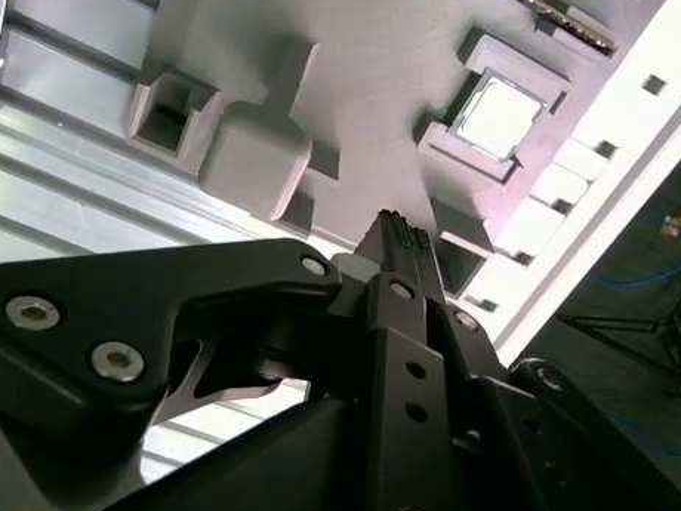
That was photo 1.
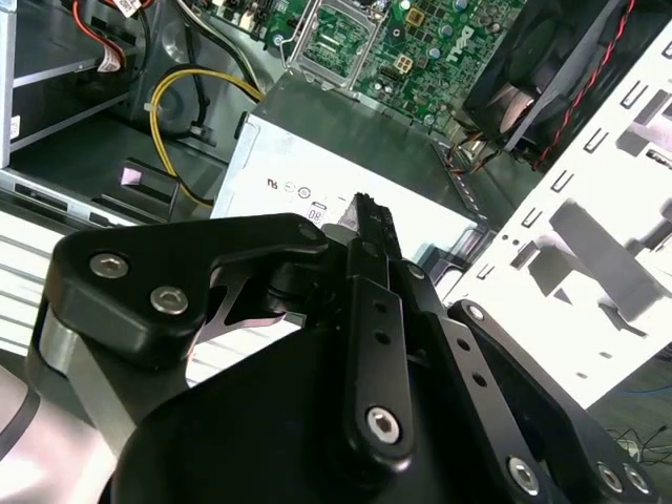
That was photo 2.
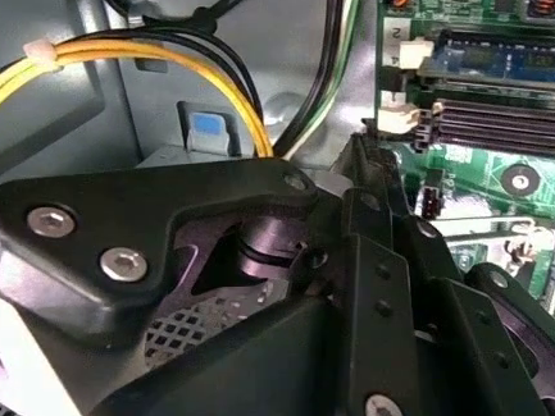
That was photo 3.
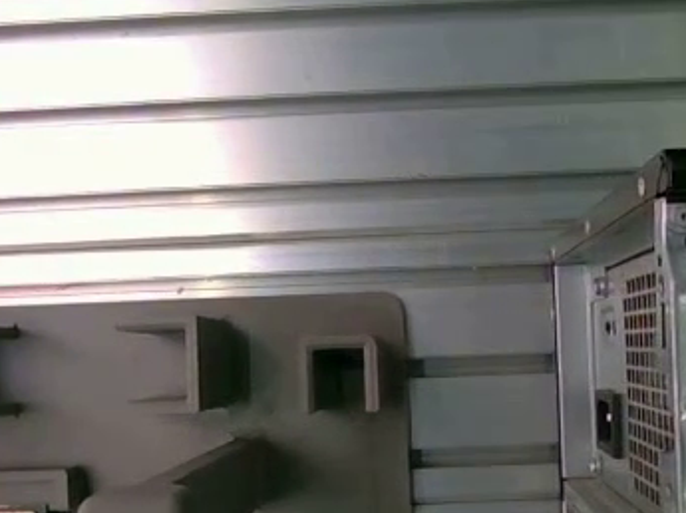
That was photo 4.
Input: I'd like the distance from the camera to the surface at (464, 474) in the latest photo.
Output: 0.336 metres
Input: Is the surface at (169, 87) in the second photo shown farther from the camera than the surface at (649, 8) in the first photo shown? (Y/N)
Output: Y
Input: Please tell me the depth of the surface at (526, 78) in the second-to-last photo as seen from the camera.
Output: 0.111 metres
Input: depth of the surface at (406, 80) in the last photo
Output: 0.360 metres
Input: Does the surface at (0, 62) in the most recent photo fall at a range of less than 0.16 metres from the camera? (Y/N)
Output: N
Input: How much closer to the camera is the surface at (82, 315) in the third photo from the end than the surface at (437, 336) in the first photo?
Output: 0.053 metres
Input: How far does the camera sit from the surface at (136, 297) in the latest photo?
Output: 0.363 metres
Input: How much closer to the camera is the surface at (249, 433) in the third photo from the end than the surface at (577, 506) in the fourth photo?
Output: 0.232 metres
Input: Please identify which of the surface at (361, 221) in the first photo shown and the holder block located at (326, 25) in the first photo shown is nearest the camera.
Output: The holder block located at (326, 25) in the first photo shown
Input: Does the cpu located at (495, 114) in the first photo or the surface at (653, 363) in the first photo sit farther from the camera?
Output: The surface at (653, 363) in the first photo
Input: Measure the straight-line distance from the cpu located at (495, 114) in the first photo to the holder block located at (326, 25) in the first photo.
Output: 0.095 metres
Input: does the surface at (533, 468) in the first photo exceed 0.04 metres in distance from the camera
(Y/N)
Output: Y
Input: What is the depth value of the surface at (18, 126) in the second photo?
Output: 0.218 metres
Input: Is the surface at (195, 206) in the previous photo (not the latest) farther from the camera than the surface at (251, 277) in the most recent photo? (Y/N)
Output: N
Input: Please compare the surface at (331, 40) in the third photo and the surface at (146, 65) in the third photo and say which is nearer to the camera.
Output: The surface at (331, 40) in the third photo
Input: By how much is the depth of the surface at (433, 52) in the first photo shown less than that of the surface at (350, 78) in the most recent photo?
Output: 0.064 metres
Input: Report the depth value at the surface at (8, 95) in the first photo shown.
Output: 0.320 metres
